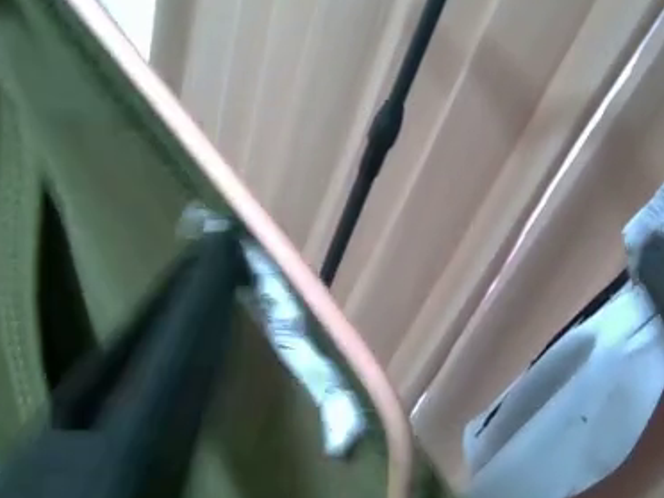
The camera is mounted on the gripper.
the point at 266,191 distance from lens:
1345 mm
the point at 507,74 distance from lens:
782 mm
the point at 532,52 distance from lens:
746 mm
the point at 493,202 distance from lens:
869 mm
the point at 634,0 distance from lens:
652 mm
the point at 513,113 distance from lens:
794 mm
